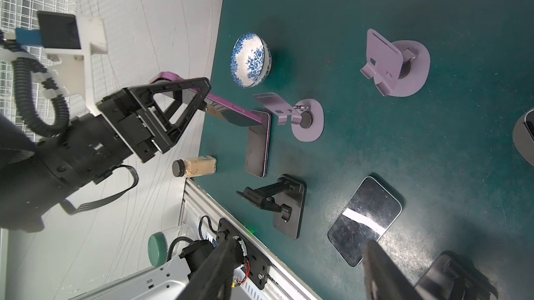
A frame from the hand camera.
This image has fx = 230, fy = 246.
With the camera turning leftward, would whatever is at the centre of the current view leave the shot earlier or later than the phone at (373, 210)? Return JSON. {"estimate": "later"}
If someone blew on the purple stand at (398, 66) from the side facing away from the middle of the photo, which way would it drift in the image, right or left? Return JSON. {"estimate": "left"}
